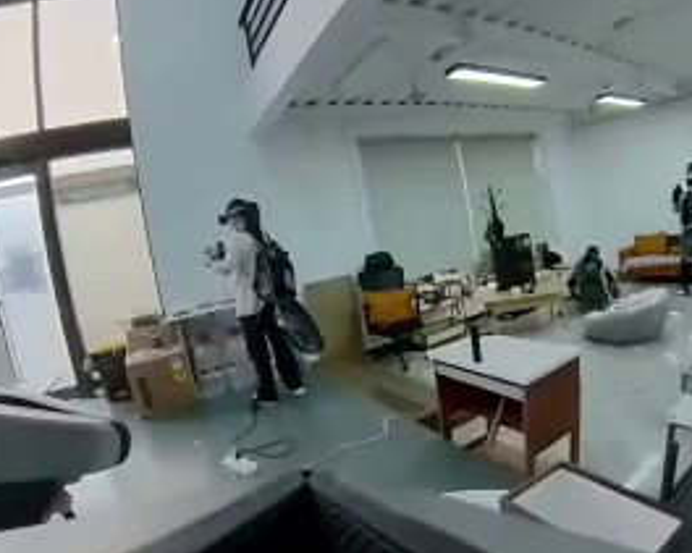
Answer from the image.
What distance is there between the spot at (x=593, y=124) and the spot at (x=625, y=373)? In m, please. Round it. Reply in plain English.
It comes to 4.6 meters.
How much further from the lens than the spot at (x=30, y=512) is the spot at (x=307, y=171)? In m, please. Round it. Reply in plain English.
Looks like 4.1 meters.
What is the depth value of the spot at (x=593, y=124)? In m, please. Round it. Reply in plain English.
I'd say 5.7 meters.
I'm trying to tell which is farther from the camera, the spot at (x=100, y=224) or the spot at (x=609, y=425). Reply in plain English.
That's the spot at (x=100, y=224).
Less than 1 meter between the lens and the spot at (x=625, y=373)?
no
